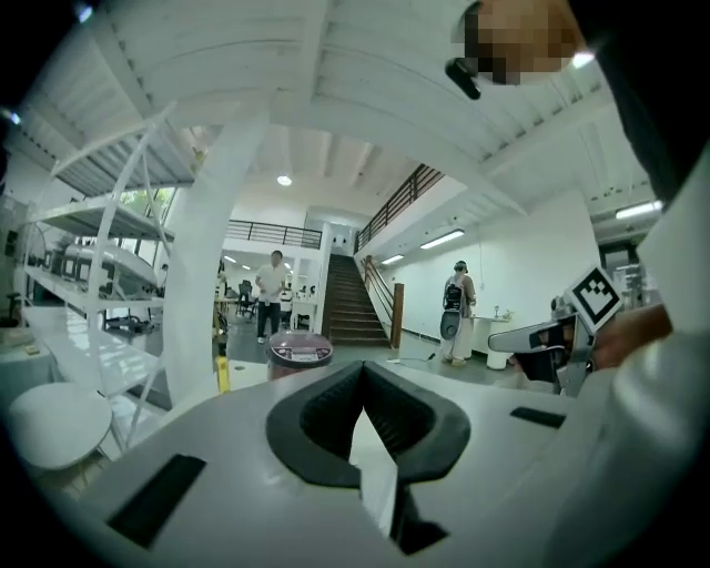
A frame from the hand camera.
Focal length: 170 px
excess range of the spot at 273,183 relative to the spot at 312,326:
343 cm
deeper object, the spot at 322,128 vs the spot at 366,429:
the spot at 322,128
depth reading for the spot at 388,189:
717 cm
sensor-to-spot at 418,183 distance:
305 cm
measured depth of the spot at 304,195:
686 cm
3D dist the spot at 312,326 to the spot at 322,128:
286 cm
